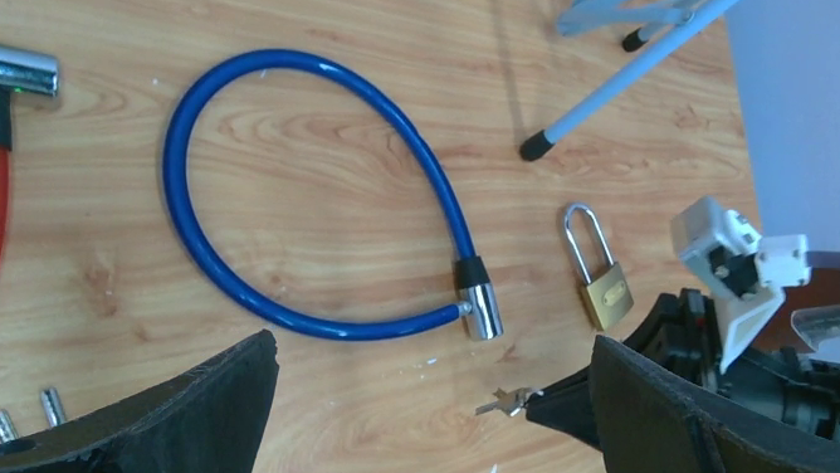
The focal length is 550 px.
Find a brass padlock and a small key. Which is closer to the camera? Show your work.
Brass padlock: pixel (605, 293), depth ≈ 49.1 cm
Small key: pixel (513, 400), depth ≈ 38.8 cm
Depths: 38.8 < 49.1
Closer to the camera: small key
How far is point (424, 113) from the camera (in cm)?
41.1
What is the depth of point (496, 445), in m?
0.412
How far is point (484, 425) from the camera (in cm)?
40.8
